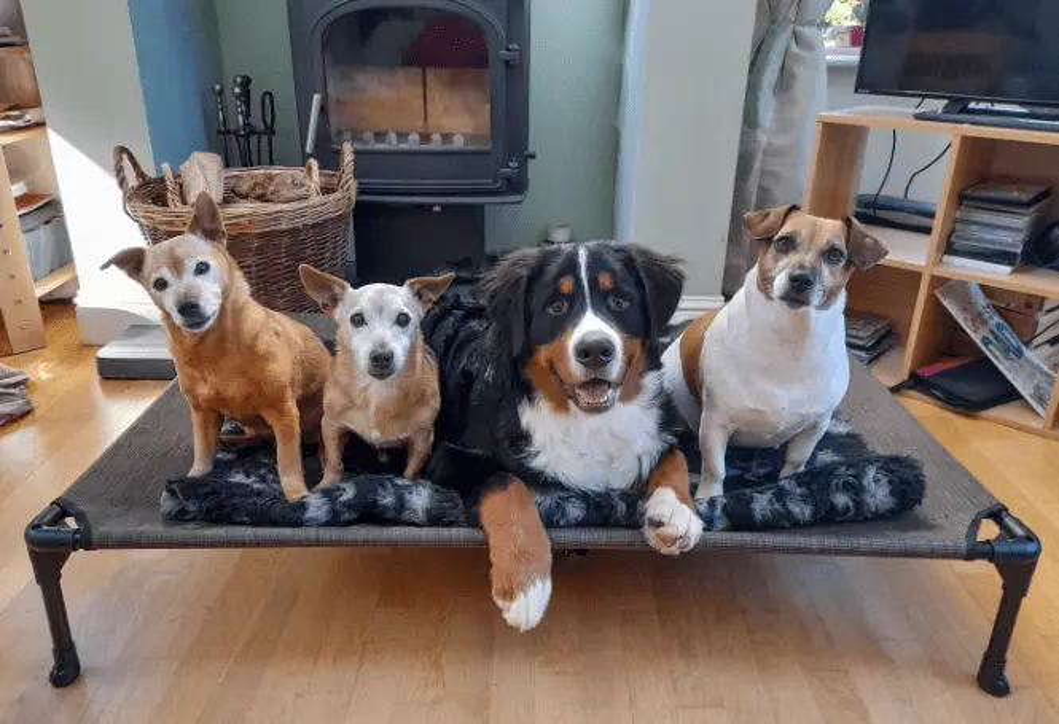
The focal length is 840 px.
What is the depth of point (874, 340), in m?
2.768
